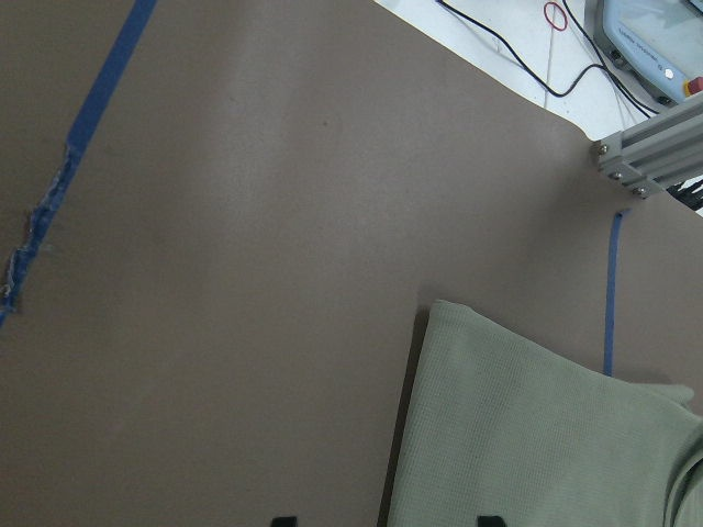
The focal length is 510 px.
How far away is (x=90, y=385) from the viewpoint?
23.6 centimetres

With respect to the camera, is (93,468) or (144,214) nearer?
(93,468)

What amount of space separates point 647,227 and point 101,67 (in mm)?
459

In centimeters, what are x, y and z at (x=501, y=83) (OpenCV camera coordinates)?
(12.2, -15.0, 41.9)

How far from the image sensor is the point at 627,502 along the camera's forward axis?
381 mm

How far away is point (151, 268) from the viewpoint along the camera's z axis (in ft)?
0.852

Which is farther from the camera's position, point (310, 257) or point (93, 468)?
point (310, 257)

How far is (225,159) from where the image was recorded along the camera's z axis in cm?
29.1

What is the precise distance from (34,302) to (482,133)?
1.046 ft

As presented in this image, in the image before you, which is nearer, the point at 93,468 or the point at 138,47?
the point at 93,468

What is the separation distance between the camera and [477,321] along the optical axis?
34.8 centimetres

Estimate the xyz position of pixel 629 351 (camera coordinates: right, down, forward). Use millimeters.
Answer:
(230, 71, 423)

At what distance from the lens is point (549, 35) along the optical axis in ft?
2.137

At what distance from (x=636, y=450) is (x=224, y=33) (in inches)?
16.68

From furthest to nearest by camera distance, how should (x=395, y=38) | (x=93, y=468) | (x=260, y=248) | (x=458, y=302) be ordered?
1. (x=395, y=38)
2. (x=458, y=302)
3. (x=260, y=248)
4. (x=93, y=468)

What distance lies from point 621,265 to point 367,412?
28.0cm

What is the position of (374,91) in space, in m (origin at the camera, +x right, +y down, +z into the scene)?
(0.015, -0.121, 0.354)

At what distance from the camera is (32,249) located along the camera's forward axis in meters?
0.237

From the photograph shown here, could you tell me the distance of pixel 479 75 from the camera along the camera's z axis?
1.343 feet

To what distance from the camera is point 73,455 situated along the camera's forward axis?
0.226 meters

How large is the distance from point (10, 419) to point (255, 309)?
0.120m

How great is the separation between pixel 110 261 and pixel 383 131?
19.5cm

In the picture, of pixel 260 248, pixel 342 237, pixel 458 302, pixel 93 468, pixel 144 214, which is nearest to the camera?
pixel 93 468
